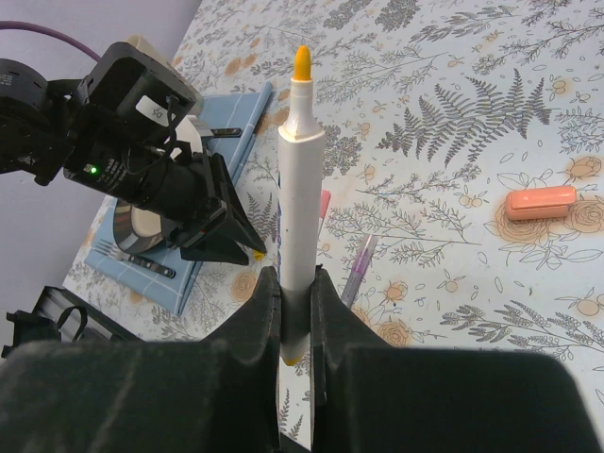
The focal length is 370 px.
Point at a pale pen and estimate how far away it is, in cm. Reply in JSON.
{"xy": [300, 208], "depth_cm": 10.3}
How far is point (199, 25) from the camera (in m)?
0.80
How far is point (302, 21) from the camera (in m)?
0.57
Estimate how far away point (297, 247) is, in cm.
11.0
